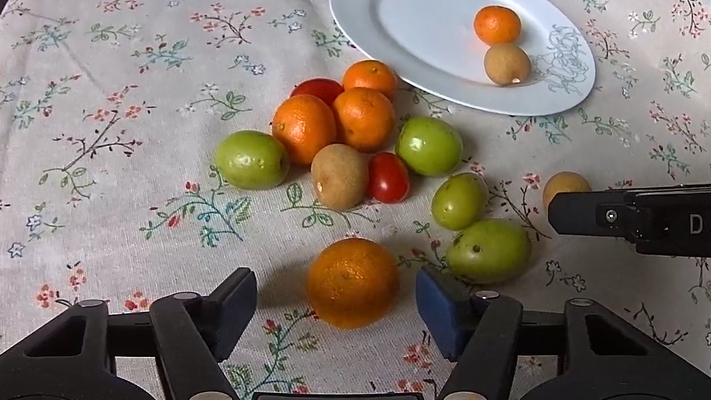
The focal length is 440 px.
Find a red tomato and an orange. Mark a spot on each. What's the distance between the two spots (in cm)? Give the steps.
Red tomato: pixel (388, 182), depth ≈ 19.7 cm
Orange: pixel (352, 282), depth ≈ 15.0 cm
Difference in the image plane ≈ 3.8 cm
Depth difference = 19.7 - 15.0 = 4.7 cm
Straight-line distance = √(difference in the image plane² + depth difference²) = √(3.8² + 4.7²) = 6.0 cm
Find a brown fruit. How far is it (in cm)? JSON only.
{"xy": [507, 64], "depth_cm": 24.8}
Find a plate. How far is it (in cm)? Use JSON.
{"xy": [407, 9], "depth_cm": 31.0}
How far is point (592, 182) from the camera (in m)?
0.226
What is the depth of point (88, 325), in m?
0.080
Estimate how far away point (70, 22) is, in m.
0.282
